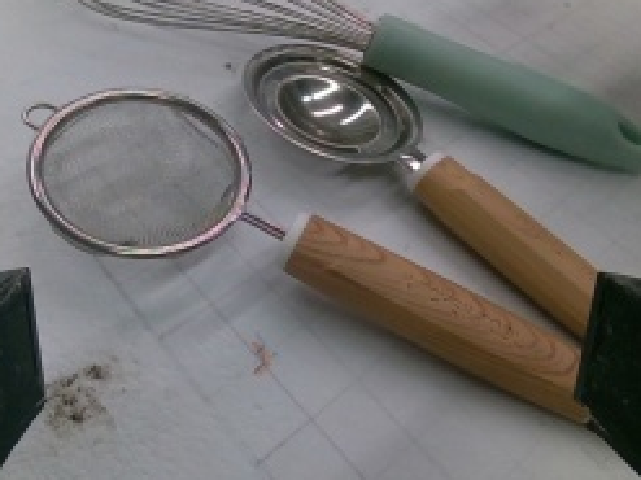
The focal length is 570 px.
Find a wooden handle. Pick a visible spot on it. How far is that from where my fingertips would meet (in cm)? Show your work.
Where the fingertips would meet: pixel (299, 298), depth: about 11.4 cm
Wooden handle: pixel (411, 299), depth: about 16.3 cm
Ahead = object depth - fingertip depth = 16.3 - 11.4 = 4.9 cm
Right of the fingertips: about 3.7 cm
Down from the fingertips: about 0.4 cm
Straight-line distance = sqrt(ahead^2 + right^2 + down^2) = sqrt(4.9^2 + 3.7^2 + 0.4^2) = 6.2 cm
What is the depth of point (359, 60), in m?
0.237
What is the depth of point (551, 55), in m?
0.272
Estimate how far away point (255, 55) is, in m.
0.229
